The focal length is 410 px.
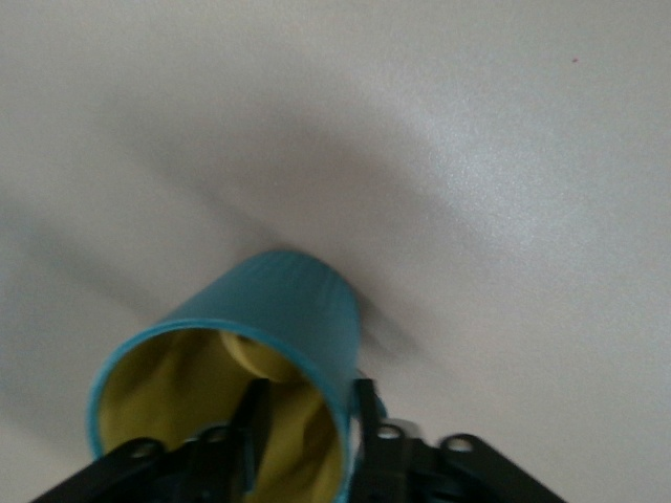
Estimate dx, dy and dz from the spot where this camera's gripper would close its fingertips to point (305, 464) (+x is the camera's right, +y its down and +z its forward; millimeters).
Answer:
(-2, 23, -7)

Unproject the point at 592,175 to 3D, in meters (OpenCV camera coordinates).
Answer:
(0.112, -0.034, 0.177)

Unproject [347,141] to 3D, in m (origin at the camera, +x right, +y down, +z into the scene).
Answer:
(0.004, -0.051, 0.186)

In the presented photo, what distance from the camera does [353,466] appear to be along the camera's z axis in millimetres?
132

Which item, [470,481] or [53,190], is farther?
[53,190]

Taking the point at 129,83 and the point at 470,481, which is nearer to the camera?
the point at 470,481

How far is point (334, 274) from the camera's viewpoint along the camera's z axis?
0.198 m

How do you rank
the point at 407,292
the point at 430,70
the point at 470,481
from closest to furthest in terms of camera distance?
the point at 470,481 < the point at 430,70 < the point at 407,292

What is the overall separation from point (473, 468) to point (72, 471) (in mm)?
263

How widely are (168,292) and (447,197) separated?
0.150 m

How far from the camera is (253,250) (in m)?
0.203

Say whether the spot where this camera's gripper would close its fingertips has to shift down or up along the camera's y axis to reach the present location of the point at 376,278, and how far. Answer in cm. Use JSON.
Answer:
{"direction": "up", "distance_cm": 4.7}

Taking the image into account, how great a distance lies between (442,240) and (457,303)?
3.2cm

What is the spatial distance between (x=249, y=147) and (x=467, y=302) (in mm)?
128

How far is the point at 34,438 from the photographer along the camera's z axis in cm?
24.7

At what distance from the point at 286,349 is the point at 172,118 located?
13.3 centimetres

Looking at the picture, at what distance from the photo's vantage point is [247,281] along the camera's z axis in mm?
155

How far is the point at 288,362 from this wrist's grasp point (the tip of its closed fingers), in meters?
0.047

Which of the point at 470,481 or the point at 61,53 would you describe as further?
the point at 61,53

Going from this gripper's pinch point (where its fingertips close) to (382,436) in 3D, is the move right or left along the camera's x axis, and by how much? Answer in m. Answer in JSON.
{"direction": "right", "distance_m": 0.023}

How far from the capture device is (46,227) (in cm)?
21.3

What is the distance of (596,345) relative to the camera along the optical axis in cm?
19.5

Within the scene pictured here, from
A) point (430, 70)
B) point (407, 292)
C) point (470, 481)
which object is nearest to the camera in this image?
point (470, 481)

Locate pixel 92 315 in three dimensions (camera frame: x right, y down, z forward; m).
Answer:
(-0.136, 0.035, 0.222)

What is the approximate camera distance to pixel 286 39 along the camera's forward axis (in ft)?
0.584

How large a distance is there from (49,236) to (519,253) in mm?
239

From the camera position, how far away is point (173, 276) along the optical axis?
0.692ft
